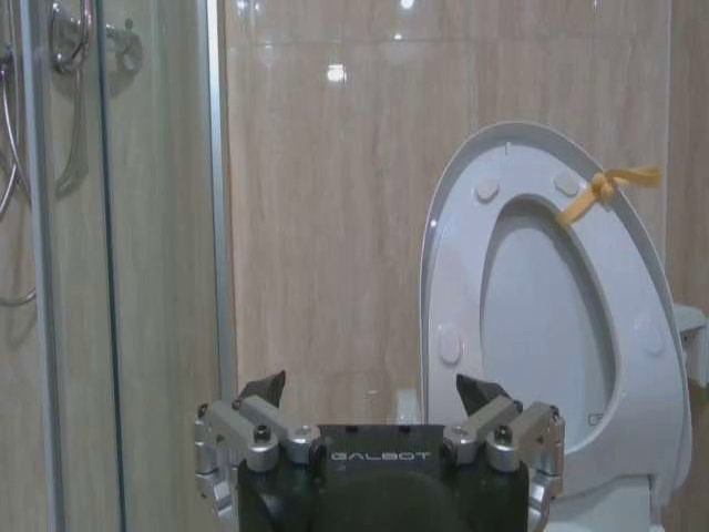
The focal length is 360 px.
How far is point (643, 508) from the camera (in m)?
0.495
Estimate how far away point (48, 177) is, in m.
0.401
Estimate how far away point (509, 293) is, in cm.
59.9
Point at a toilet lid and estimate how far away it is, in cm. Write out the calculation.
Pixel: (537, 307)
Edge pixels: (421, 316), (672, 312)
Apparent size = √((672 - 421)² + (316 - 312)²) = 251 px
Actual size ≈ 37.4 cm
Depth = focal length × actual size / apparent size = 360 × 37.4 / 251 = 53.6 cm
